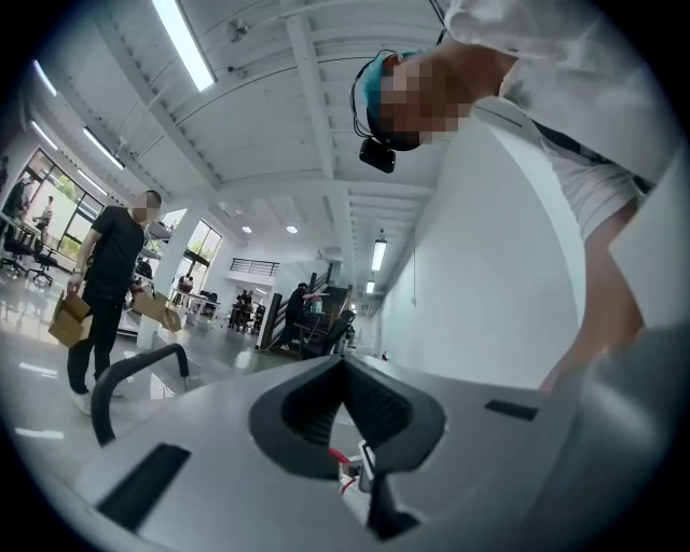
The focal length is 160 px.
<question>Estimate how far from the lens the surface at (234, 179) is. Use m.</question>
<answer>2.02 m</answer>
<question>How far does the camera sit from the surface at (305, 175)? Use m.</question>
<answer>1.79 m</answer>
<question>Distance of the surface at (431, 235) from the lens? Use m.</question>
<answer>1.76 m</answer>
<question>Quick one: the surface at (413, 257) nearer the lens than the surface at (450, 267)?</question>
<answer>no</answer>
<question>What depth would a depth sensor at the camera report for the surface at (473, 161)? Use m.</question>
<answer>0.83 m</answer>
